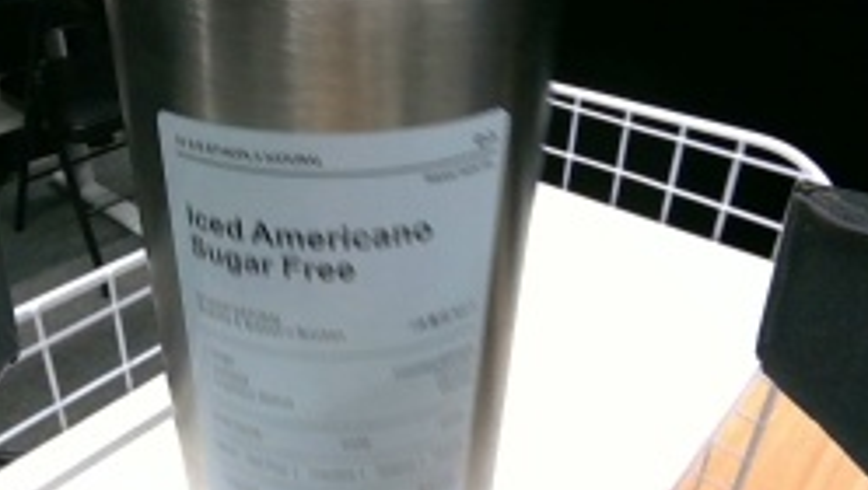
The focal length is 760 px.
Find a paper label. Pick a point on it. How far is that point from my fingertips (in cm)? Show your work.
Where the fingertips would meet: pixel (400, 241), depth ≈ 11.2 cm
Paper label: pixel (334, 225), depth ≈ 12.7 cm
Forward = object depth - fingertip depth = 12.7 - 11.2 = 1.5 cm
Right of the fingertips ≈ -1.0 cm
Down from the fingertips ≈ -0.2 cm
Total distance = √(forward² + right² + down²) = √(1.5² + (-1.0)² + (-0.2)²) = 1.8 cm
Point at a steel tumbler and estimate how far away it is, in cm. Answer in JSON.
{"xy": [334, 50], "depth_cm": 11.2}
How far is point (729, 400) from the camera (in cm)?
25.0
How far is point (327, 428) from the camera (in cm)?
15.1
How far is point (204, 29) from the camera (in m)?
0.115
